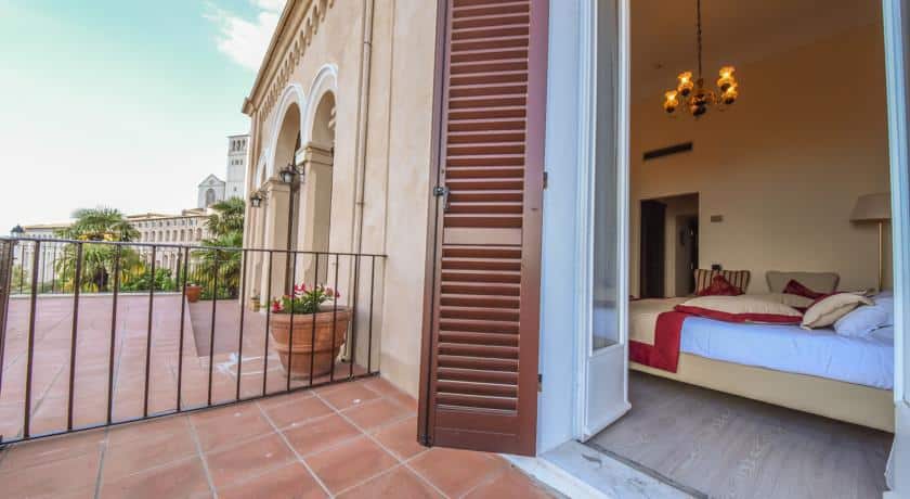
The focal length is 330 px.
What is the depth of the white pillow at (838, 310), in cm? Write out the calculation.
Edges: (800, 326), (861, 292)
Real span ~ 39.0 cm
Span in pixels = sqrt((861 - 800)**2 + (326 - 292)**2) = 70 px
Distance from the camera = focal length * real span / span in pixels = 330 * 39.0 / 70 = 183.9 cm
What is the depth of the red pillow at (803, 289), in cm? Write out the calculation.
Edges: (785, 285), (829, 295)
Real span ~ 39.4 cm
Span in pixels = sqrt((829 - 785)**2 + (295 - 285)**2) = 45 px
Distance from the camera = focal length * real span / span in pixels = 330 * 39.4 / 45 = 288.9 cm
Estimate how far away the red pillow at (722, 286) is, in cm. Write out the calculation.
Edges: (697, 293), (741, 293)
Real span ~ 39.6 cm
Span in pixels = 741 - 697 = 44 px
Distance from the camera = focal length * real span / span in pixels = 330 * 39.6 / 44 = 297.0 cm
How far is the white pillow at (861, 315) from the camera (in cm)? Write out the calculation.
Edges: (834, 330), (893, 302)
Real span ~ 33.8 cm
Span in pixels = sqrt((893 - 834)**2 + (330 - 302)**2) = 65 px
Distance from the camera = focal length * real span / span in pixels = 330 * 33.8 / 65 = 171.6 cm
